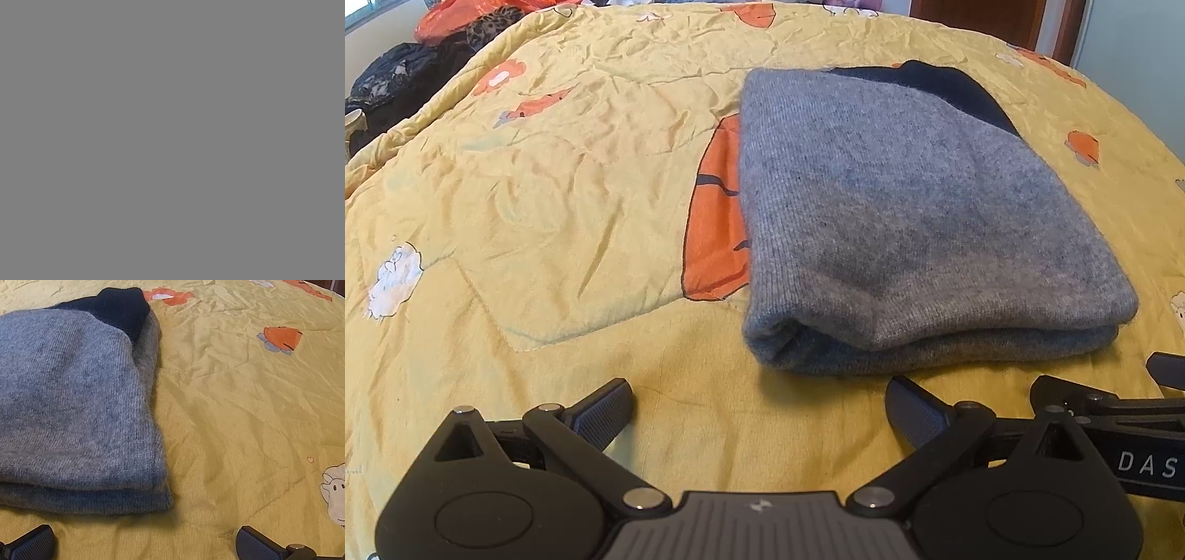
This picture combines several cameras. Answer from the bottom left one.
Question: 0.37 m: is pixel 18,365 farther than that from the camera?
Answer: nope

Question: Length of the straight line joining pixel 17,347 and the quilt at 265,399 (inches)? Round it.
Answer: around 8 in

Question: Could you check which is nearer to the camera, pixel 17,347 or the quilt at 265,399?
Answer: pixel 17,347

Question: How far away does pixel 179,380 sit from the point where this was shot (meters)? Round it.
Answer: around 0.24 m

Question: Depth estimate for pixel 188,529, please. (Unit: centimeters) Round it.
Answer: around 14 cm

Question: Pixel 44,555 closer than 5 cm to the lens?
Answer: nope

